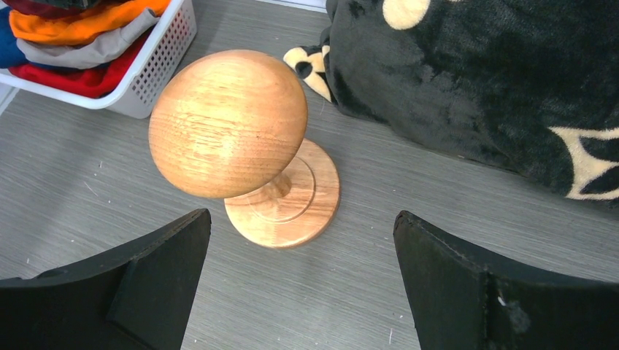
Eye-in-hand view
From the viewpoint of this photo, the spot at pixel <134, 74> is 40.5 cm away.
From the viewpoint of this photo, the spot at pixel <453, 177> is 41.1 cm away.
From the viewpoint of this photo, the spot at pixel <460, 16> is 25.5 cm away.
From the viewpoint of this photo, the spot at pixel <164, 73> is 49.5 cm away.
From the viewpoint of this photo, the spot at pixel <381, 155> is 43.4 cm away.
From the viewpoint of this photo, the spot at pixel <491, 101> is 29.1 cm away.
